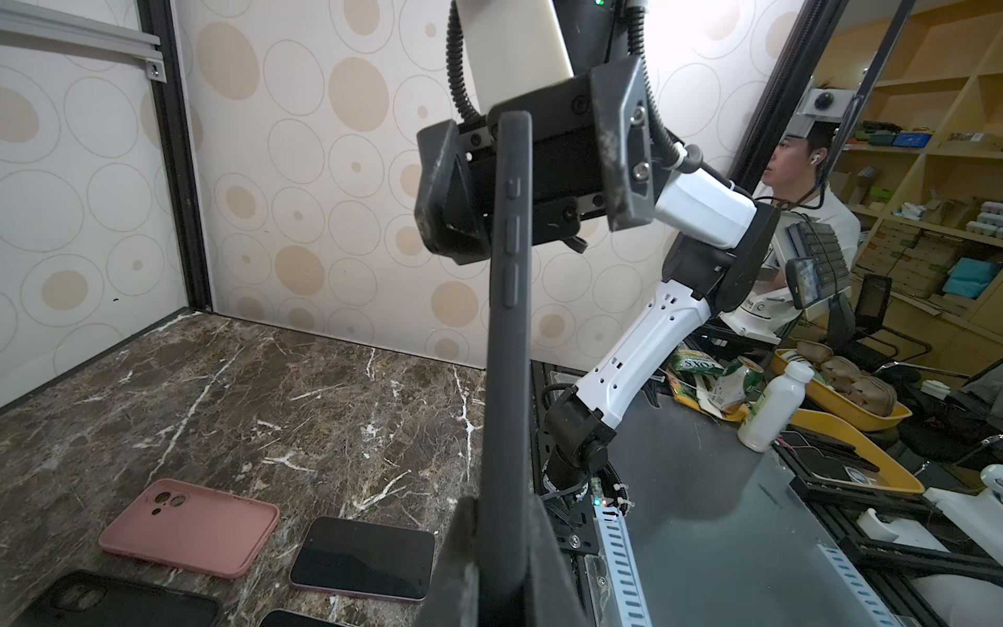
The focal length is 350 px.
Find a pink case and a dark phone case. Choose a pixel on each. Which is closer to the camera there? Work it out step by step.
Pink case: at (207, 534), depth ≈ 38.1 cm
Dark phone case: at (133, 604), depth ≈ 32.3 cm
Depths: 32.3 < 38.1
Closer to the camera: dark phone case
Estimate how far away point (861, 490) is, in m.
0.652
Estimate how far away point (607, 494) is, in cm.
54.5
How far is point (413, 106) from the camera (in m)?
0.619
